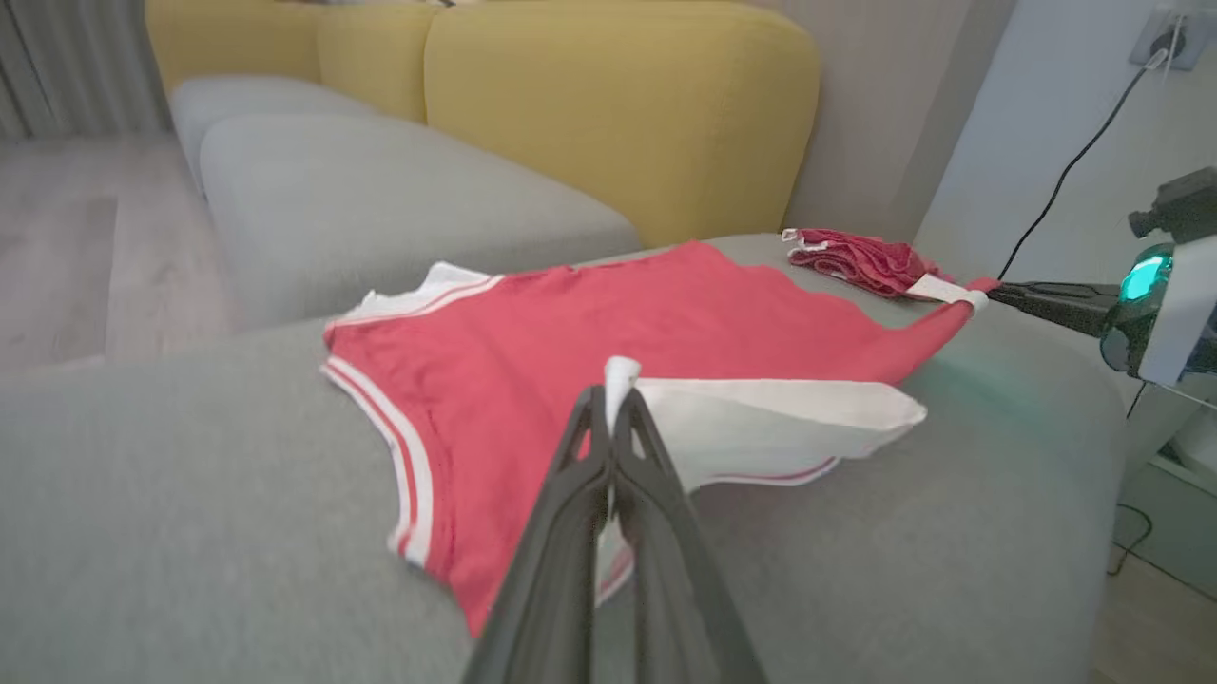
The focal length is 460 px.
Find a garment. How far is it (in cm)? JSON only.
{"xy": [467, 357], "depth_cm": 29.8}
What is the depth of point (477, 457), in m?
0.228
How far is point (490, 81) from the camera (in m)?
1.110
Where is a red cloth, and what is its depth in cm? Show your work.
Location: (877, 264)
Opposite edges: (862, 286), (871, 238)
Apparent size = √((871 - 862)² + (286 - 238)²) = 49 px
Actual size ≈ 5.3 cm
Distance from the camera = focal length × actual size / apparent size = 460 × 5.3 / 49 = 49.8 cm
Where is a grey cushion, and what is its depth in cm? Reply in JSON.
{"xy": [201, 568], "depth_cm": 17.5}
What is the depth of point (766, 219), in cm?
91.2
